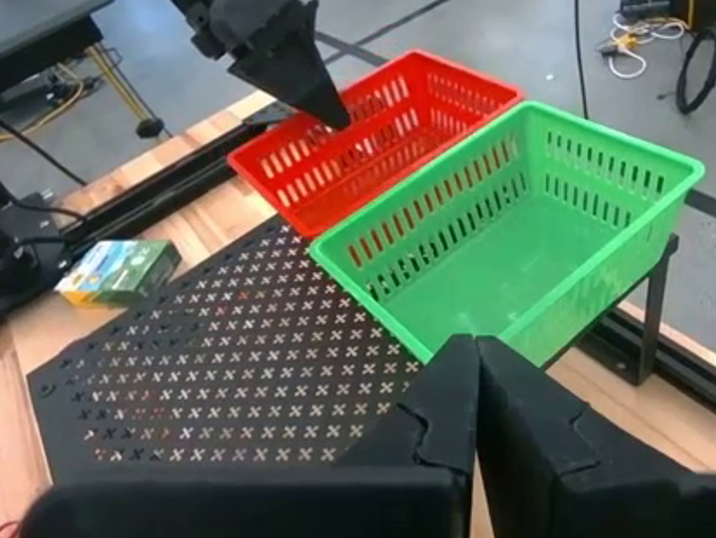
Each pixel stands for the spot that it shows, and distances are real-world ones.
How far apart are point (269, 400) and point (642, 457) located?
248mm

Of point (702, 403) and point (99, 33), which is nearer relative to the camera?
point (702, 403)

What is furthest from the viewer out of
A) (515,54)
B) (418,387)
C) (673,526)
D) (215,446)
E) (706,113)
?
(515,54)

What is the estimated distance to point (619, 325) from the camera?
1.274ft

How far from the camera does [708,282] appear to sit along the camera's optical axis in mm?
1353

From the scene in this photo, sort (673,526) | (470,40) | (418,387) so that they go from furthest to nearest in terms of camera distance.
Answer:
(470,40)
(418,387)
(673,526)

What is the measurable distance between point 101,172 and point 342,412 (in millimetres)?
2752

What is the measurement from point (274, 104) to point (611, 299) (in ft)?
2.023

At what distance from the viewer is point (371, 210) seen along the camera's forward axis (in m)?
0.286

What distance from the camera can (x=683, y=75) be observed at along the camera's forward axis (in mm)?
1926

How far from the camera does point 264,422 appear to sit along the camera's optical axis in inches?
11.13

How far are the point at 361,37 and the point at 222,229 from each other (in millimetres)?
2719

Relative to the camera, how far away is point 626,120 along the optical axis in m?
1.911

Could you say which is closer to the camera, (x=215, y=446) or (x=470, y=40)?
(x=215, y=446)

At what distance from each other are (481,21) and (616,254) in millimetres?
2930

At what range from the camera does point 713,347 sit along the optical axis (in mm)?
1228

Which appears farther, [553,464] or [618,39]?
[618,39]

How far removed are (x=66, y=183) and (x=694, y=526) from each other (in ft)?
9.752

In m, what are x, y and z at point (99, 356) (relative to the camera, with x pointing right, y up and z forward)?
(-0.151, -0.052, 0.354)

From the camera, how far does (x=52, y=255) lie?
0.668m

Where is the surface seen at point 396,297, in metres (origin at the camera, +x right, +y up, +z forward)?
(0.022, -0.016, 0.313)

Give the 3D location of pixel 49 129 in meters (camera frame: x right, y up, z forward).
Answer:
(-1.660, 0.763, 3.257)

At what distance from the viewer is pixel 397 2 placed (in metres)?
3.297
